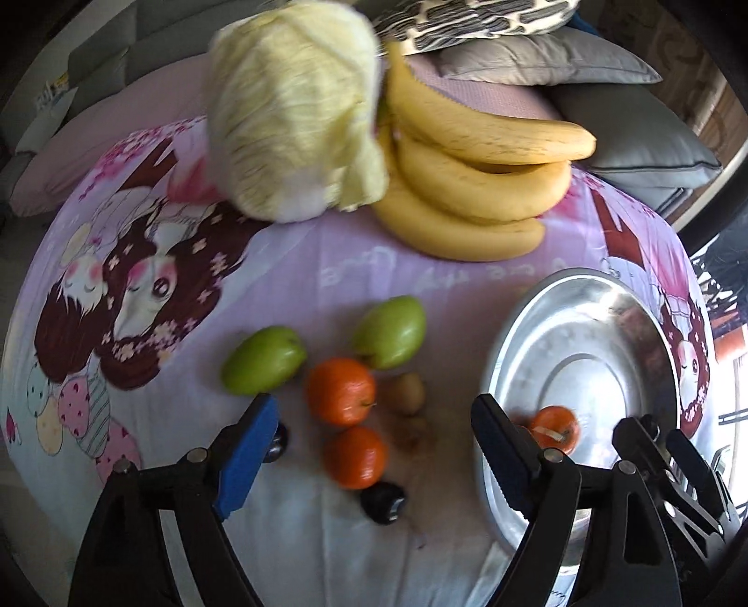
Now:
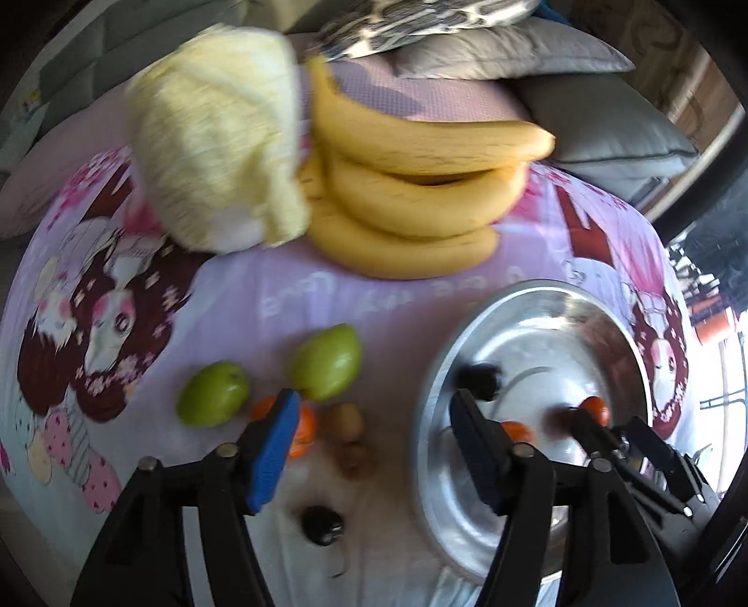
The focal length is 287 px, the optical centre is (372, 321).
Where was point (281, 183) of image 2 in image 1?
[368, 146]
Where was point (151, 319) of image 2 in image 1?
[195, 283]
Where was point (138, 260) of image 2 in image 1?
[183, 226]
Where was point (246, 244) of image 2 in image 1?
[311, 212]
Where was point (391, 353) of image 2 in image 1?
[450, 328]
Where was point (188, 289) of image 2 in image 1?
[240, 256]
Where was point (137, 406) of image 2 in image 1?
[171, 372]
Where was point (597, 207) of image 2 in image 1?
[628, 212]
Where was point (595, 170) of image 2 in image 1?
[627, 177]
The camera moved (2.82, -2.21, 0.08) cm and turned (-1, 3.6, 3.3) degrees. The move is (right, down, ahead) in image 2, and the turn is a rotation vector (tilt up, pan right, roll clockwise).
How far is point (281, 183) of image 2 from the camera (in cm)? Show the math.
Match in image 1: (368, 146)
Lens distortion: too large to triangulate
Depth ≈ 11.8 cm
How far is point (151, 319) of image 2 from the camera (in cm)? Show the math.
Match in image 1: (195, 283)
Lens distortion: too large to triangulate
Depth ≈ 18.1 cm
